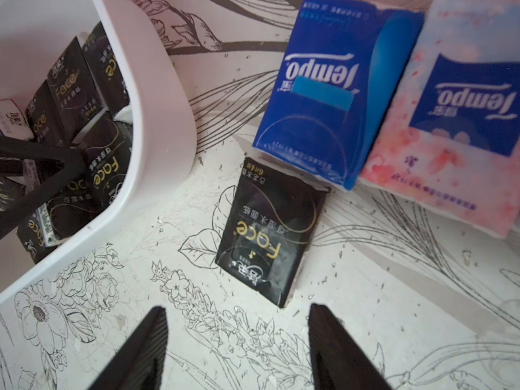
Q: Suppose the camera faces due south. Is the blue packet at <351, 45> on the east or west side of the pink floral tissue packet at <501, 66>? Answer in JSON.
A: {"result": "east"}
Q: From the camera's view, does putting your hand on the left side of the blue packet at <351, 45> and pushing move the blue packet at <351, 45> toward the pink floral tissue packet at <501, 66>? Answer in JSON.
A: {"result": "yes"}
